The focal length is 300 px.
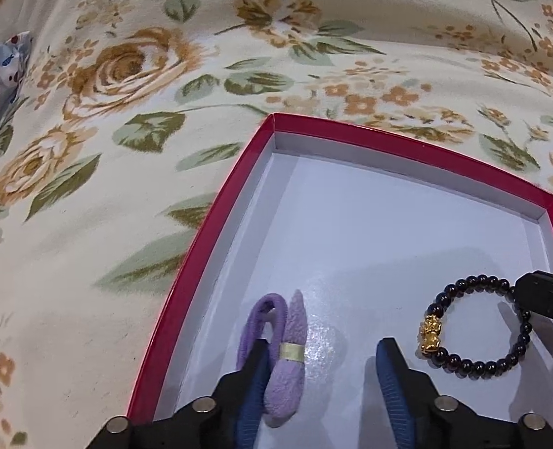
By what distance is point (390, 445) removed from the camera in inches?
3.74

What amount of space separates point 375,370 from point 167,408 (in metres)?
0.092

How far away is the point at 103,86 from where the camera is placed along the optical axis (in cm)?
30.5

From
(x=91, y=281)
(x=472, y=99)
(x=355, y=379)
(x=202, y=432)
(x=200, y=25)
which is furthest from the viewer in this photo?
(x=200, y=25)

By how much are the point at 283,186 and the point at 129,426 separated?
14.8cm

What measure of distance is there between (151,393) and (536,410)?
0.186 metres

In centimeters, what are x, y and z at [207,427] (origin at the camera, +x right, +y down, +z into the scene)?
(-2.1, 5.3, 6.8)

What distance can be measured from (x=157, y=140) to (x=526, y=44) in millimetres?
503

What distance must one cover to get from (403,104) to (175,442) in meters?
0.294

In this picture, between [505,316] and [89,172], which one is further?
[89,172]

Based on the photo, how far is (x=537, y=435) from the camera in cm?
4.1

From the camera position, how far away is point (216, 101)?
27.8 cm

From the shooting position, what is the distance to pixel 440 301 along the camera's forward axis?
13.0 centimetres

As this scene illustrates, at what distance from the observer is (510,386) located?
10.2 centimetres

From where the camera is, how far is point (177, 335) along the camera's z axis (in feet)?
0.380

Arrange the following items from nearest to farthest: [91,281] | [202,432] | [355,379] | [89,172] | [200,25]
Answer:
[202,432] → [355,379] → [91,281] → [89,172] → [200,25]

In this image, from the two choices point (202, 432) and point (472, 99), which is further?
point (472, 99)

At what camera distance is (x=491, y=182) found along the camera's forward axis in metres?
0.165

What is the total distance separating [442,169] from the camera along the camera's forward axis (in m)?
0.174

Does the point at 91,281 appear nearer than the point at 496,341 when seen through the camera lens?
No

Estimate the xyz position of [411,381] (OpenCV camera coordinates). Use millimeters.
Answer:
(42, 49, 79)

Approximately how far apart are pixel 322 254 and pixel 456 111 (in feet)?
0.715

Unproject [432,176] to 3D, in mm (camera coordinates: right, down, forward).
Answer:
(100, -35, 180)
